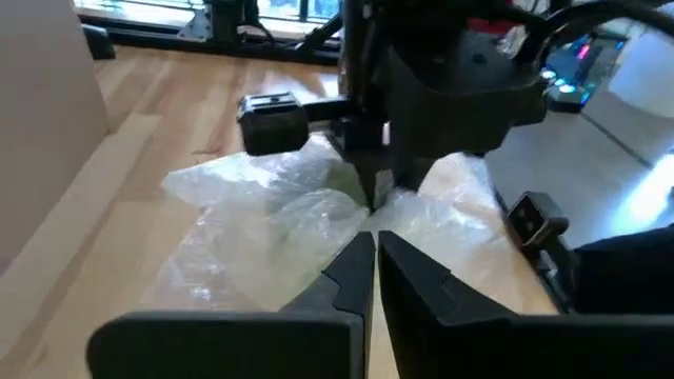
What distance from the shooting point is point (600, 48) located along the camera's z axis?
87.67 inches

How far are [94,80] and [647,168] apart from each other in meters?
2.607

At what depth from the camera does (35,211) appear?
0.288m

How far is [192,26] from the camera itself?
62.9cm

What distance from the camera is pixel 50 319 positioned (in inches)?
9.52

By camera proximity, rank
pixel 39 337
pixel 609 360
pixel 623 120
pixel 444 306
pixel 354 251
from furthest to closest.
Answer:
pixel 623 120, pixel 39 337, pixel 354 251, pixel 444 306, pixel 609 360

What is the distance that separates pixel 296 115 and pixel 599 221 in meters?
1.813

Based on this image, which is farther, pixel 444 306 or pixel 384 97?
pixel 384 97

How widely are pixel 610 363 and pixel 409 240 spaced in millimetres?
314

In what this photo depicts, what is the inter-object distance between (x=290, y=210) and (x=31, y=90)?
23.9 cm

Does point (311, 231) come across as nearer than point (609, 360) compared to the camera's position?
No

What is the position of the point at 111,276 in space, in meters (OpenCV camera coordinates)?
(-0.185, 0.067, 0.273)

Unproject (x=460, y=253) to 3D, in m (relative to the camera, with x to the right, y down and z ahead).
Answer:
(0.123, 0.061, 0.345)

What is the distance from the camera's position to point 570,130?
87.04 inches

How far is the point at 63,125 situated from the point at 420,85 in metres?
0.341

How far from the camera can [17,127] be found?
26.3cm

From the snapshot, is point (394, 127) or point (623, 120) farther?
point (623, 120)

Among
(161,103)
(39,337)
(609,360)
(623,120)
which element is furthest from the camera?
(623,120)

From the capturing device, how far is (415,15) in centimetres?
17.0

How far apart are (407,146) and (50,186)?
32.5 cm

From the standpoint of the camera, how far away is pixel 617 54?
2305 mm

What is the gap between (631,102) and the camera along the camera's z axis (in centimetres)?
255.8

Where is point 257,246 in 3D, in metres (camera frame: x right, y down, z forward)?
(-0.078, 0.051, 0.323)
